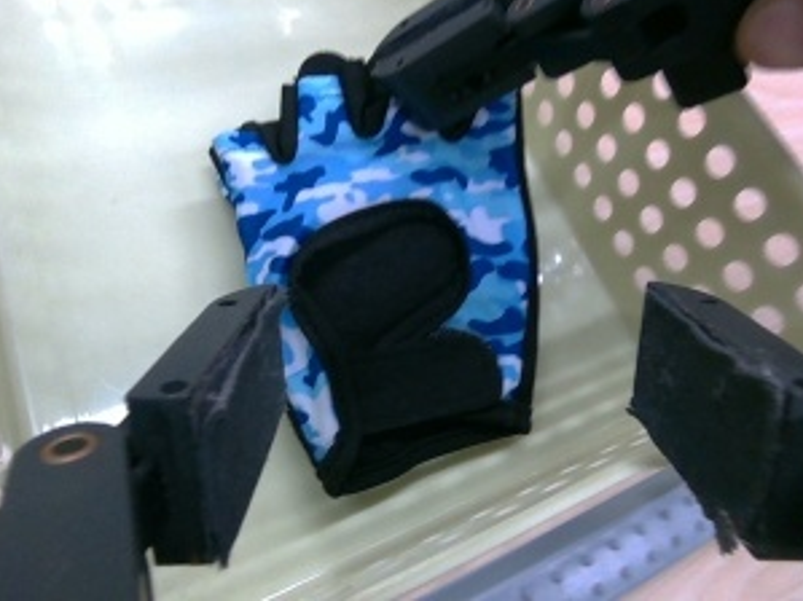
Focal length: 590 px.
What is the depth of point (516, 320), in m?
0.179
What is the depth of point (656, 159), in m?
0.185
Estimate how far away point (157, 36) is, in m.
0.222
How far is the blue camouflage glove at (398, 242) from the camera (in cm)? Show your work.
Physical size ≈ 12.1 cm
Edge pixels: (344, 59), (459, 447)
Apparent size = sqrt((459 - 344)^2 + (447 - 59)^2) = 405 px
Depth = focal length * physical size / apparent size = 590 * 12.1 / 405 = 17.6 cm
